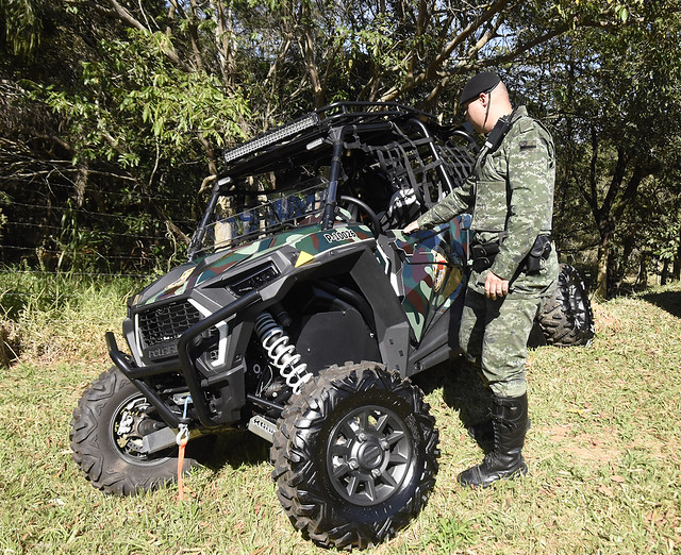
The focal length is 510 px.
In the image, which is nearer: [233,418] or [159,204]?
[233,418]

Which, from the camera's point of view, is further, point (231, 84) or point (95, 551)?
point (231, 84)

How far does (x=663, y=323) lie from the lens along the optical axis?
572 cm

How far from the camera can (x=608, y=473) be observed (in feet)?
9.73

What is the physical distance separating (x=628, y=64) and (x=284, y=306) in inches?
357

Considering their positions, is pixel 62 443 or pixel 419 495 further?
pixel 62 443

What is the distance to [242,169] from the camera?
3670 mm

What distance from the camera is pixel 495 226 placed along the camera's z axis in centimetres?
290

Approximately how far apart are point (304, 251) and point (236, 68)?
5.68 m

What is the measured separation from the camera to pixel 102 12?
6.22 m

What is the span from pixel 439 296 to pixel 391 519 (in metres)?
1.70

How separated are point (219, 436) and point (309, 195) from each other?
186 centimetres

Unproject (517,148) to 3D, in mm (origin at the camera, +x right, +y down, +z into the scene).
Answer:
(946, -690, 2707)

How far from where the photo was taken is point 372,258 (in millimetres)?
2953

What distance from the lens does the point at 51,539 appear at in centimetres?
267

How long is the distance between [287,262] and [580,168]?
1310 cm

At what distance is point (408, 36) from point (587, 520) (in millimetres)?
7255

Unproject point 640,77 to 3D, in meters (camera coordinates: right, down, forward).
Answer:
(5.40, -3.62, 9.15)

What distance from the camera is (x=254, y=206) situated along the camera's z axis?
144 inches

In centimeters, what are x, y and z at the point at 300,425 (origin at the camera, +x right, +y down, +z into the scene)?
(-18, 68, 232)

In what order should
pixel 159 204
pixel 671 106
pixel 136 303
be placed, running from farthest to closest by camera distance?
pixel 671 106 > pixel 159 204 > pixel 136 303

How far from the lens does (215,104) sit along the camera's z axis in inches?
171

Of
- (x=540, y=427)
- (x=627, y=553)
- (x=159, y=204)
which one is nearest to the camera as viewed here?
(x=627, y=553)
